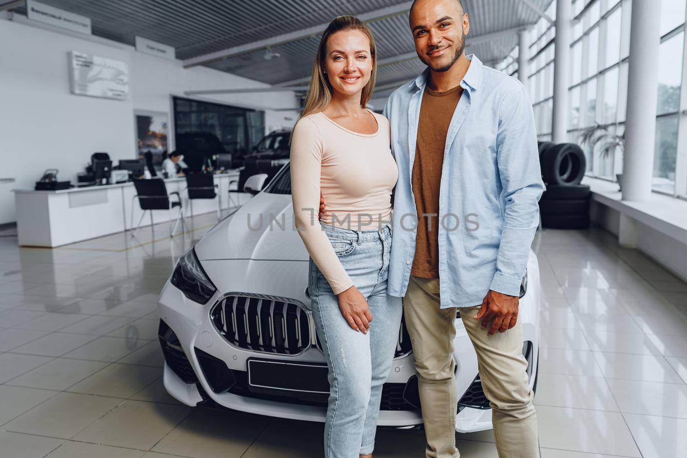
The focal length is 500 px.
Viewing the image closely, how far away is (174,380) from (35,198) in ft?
17.4

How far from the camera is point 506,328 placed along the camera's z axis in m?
1.27

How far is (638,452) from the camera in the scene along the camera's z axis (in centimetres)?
168

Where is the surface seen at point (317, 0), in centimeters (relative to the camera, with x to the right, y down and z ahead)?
(-49, -438, 948)

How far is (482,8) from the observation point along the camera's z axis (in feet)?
39.6

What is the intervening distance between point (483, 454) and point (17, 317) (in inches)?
123

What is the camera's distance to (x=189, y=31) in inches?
423

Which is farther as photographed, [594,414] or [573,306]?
[573,306]

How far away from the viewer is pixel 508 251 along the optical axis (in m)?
1.24

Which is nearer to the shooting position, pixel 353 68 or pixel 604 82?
pixel 353 68

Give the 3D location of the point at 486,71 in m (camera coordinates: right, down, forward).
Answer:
(0.38, -0.42, 1.30)

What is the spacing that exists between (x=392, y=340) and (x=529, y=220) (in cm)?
48

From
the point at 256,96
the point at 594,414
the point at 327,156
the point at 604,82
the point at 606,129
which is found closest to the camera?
the point at 327,156

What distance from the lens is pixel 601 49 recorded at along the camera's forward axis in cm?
828

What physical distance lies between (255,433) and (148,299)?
2135 millimetres

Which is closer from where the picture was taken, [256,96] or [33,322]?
[33,322]

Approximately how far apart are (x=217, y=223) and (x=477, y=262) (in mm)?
1290

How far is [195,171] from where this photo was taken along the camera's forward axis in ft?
29.8

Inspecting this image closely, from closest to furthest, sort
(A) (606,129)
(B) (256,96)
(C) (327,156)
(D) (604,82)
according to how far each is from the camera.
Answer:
(C) (327,156), (A) (606,129), (D) (604,82), (B) (256,96)

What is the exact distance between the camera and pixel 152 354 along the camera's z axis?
2.68 metres

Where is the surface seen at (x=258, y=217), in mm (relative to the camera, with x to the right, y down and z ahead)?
(-354, -49, 2088)

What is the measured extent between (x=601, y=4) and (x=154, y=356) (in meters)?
8.91

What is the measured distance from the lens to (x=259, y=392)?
158 cm
